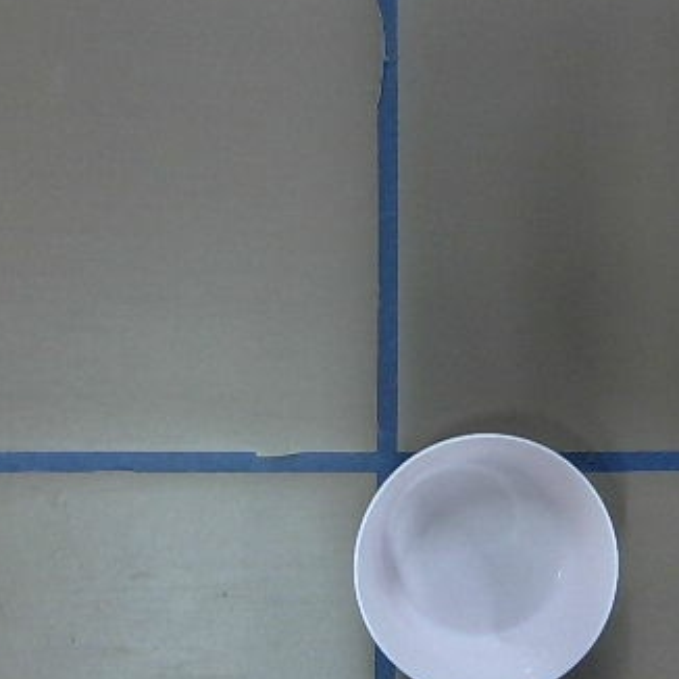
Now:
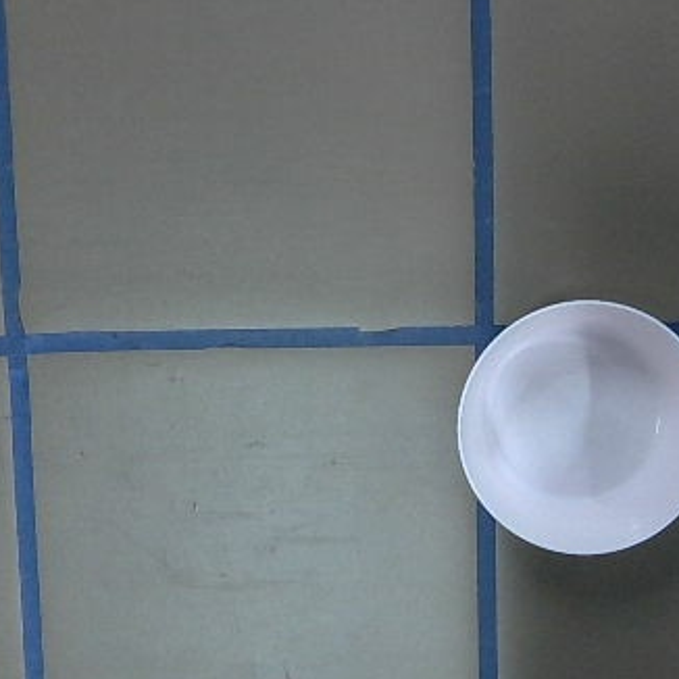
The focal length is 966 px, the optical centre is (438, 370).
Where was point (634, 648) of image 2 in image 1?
out of view
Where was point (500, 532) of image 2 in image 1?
[398, 672]
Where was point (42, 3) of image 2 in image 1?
out of view
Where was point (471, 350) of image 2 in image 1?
[373, 478]
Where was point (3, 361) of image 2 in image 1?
out of view
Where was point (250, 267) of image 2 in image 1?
[143, 388]
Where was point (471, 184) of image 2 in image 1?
[376, 309]
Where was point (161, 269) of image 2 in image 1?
[48, 388]
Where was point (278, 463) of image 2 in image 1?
[164, 595]
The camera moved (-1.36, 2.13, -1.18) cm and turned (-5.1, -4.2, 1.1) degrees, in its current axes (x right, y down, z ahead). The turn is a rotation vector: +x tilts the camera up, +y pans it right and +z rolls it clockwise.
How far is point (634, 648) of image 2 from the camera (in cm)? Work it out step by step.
Same point in image 1: out of view, so can't triangulate
Estimated depth ≈ 50.2 cm
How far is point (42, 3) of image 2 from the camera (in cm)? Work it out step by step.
Same point in image 1: out of view, so can't triangulate
Estimated depth ≈ 47.7 cm
